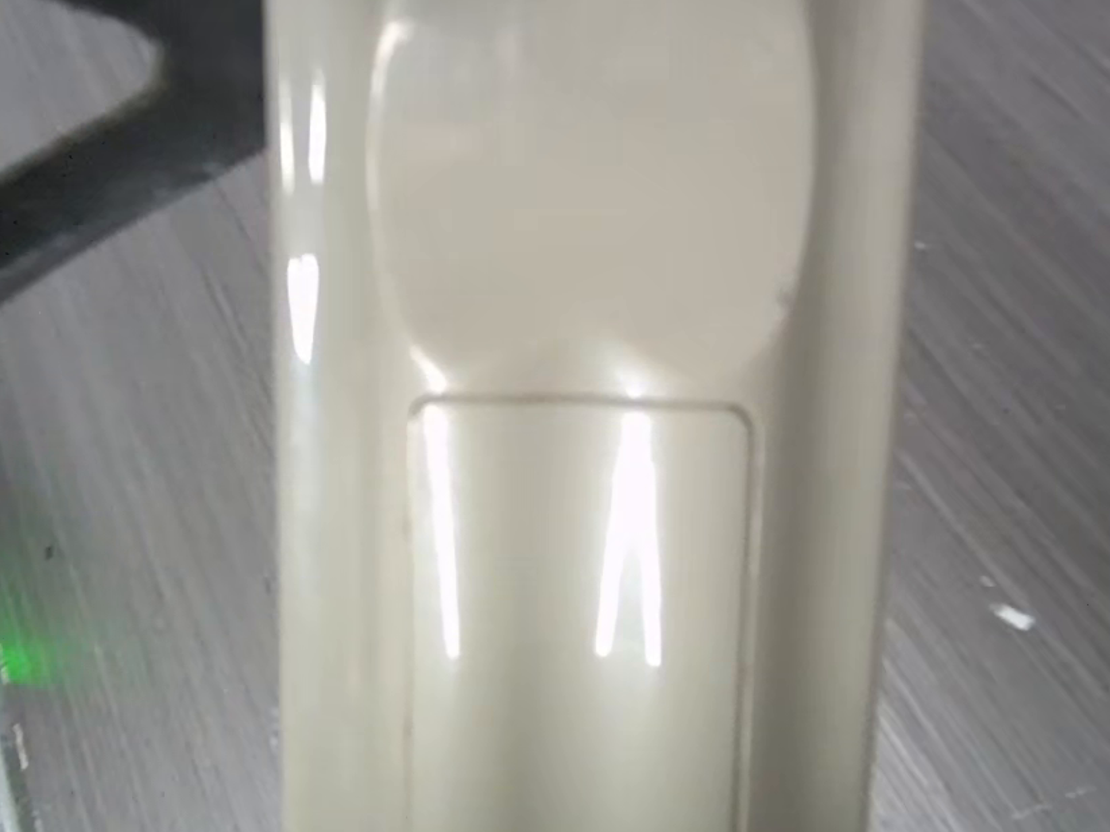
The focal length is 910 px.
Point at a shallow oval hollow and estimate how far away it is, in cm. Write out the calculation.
Position in the image: (587, 151)
Edges: (371, 152), (811, 159)
Span in pixels = sqrt((811 - 371)^2 + (159 - 152)^2) = 440 px
Real span ≈ 3.0 cm
Distance from the camera = focal length * real span / span in pixels = 910 * 3.0 / 440 = 6.2 cm
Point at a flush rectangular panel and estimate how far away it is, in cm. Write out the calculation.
Position in the image: (575, 680)
Edges: (409, 785), (737, 788)
Span in pixels = sqrt((737 - 409)^2 + (788 - 785)^2) = 328 px
Real span ≈ 2.3 cm
Distance from the camera = focal length * real span / span in pixels = 910 * 2.3 / 328 = 6.4 cm
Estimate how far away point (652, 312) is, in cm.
6.2
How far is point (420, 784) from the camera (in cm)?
6.5
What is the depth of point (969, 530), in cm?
20.0
